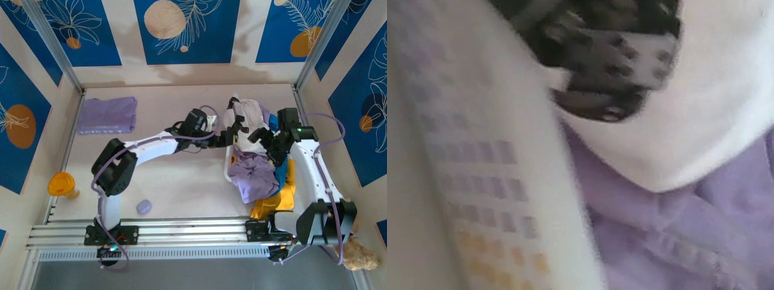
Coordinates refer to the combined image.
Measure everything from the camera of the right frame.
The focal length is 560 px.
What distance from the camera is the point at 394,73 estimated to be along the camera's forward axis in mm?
207

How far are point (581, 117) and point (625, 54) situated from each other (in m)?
0.026

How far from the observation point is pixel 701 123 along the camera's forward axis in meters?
0.161

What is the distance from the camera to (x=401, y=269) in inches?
8.04

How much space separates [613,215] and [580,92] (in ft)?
0.240

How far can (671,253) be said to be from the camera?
0.209 metres

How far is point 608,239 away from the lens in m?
0.202

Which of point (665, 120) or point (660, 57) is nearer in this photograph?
point (660, 57)

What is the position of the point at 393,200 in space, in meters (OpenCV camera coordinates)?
(-0.066, 0.020, 0.204)

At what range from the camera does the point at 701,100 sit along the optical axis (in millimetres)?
156

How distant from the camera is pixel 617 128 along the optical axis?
0.498 feet

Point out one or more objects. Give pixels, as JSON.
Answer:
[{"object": "perforated basket wall", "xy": [493, 200]}, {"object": "white t-shirt", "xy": [748, 56]}]

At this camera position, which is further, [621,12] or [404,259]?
[404,259]

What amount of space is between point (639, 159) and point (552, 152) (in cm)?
3.8

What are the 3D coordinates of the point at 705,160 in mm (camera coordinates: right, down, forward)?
(39, 5, 173)

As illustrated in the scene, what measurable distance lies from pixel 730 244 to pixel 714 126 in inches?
3.01

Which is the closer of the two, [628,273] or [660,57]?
[660,57]

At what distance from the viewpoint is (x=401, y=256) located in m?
0.205
